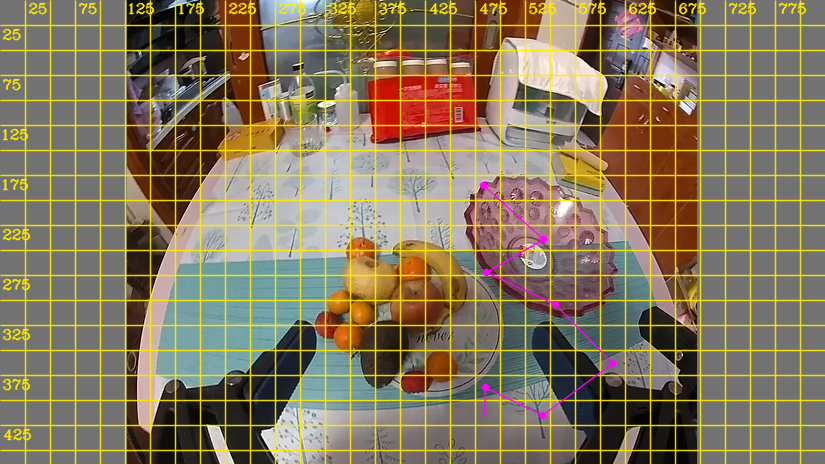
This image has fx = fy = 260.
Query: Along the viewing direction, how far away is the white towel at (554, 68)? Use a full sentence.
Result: The z-distance from the camera to the white towel at (554, 68) is 0.451 m.
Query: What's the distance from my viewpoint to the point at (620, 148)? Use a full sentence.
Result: Seen from the camera, the point at (620, 148) lies at a depth of 1.579 m.
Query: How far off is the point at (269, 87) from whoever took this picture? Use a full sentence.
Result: Looking through the camera, the point at (269, 87) is about 0.589 m away.
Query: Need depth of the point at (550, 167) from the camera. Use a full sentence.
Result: The distance from the camera to the point at (550, 167) is 0.598 m.
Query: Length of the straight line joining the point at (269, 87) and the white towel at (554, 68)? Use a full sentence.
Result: The estimated distance from the white towel at (554, 68) to the point at (269, 87) is 0.762 m.
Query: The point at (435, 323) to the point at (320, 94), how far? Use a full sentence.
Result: Measured in 3D, the distance from the point at (435, 323) to the point at (320, 94) is 0.657 m.
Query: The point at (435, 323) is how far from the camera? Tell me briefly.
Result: The point at (435, 323) sits 0.328 m from the camera.
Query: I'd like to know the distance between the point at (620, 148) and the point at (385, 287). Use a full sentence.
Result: The vector from the point at (620, 148) to the point at (385, 287) has a length of 2.338 m.
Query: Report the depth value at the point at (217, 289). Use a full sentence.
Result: Judging by eye, the point at (217, 289) is 0.343 m from the camera.
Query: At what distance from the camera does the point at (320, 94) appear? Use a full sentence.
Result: Seen from the camera, the point at (320, 94) lies at a depth of 0.625 m.
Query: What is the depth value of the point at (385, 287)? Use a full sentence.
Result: In camera coordinates, the point at (385, 287) has a depth of 0.315 m.
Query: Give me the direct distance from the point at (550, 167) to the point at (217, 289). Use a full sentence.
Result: A straight line from the point at (550, 167) to the point at (217, 289) would be 0.792 m long.
